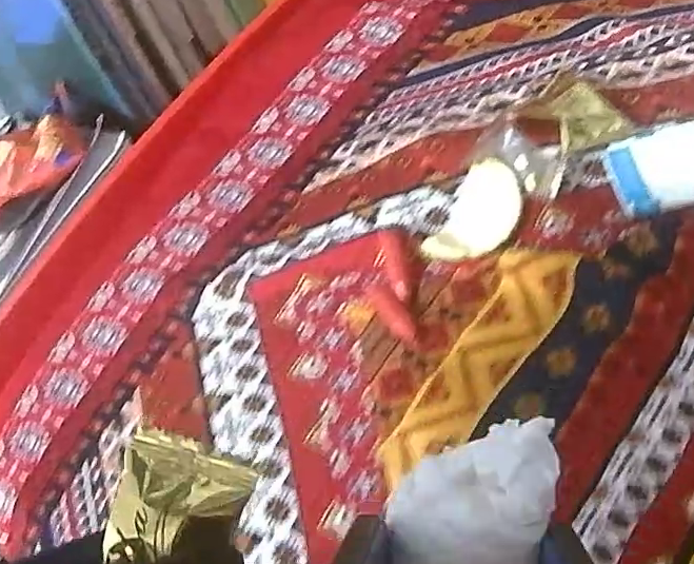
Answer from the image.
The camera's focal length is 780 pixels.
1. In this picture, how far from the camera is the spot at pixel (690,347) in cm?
About 29.4 cm.
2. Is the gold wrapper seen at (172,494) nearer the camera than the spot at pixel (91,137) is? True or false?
true
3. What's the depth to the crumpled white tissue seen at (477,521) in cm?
I'd say 13.2 cm.
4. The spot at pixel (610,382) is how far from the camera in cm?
About 30.2 cm.
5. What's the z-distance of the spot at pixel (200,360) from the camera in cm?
Close to 43.0 cm.
